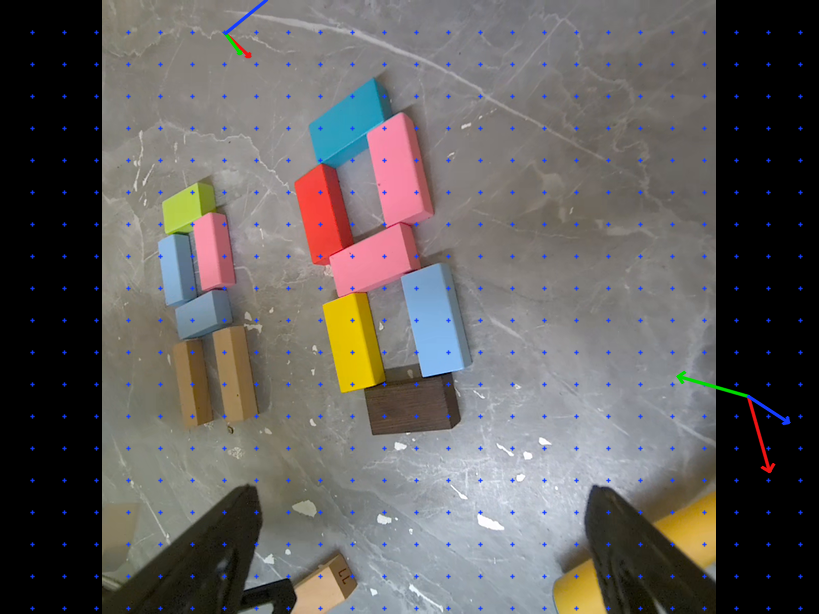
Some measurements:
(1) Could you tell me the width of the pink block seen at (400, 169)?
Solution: To grasp the pink block seen at (400, 169), the gripper must open about 1.2 in.
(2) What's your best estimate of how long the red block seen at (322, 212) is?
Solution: The estimated length of the red block seen at (322, 212) is 2.3 in.
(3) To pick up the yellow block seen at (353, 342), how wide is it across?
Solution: The true width of the yellow block seen at (353, 342) is 1.3 in.
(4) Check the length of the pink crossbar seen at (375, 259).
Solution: The estimate for the length of the pink crossbar seen at (375, 259) is 2.5 in.
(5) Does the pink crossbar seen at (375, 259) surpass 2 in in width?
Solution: Nope.
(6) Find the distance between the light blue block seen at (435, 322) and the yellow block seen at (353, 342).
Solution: Measured in 3D, the distance from the light blue block seen at (435, 322) to the yellow block seen at (353, 342) is 2.5 in.
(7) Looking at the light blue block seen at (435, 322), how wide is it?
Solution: The width of the light blue block seen at (435, 322) is 1.2 in.
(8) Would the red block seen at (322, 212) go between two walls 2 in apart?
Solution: Yep.
